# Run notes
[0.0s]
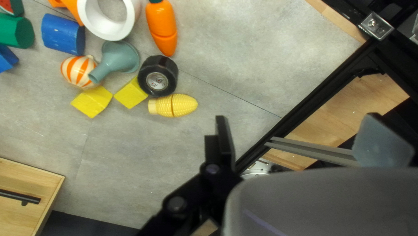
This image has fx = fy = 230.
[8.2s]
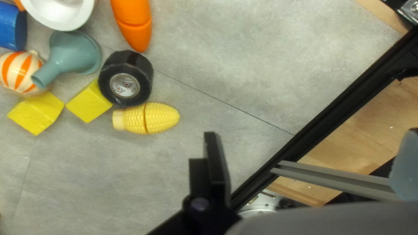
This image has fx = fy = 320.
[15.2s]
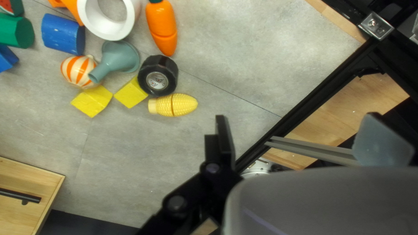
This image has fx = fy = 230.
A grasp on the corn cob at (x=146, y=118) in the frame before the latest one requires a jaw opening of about 1.4 inches.
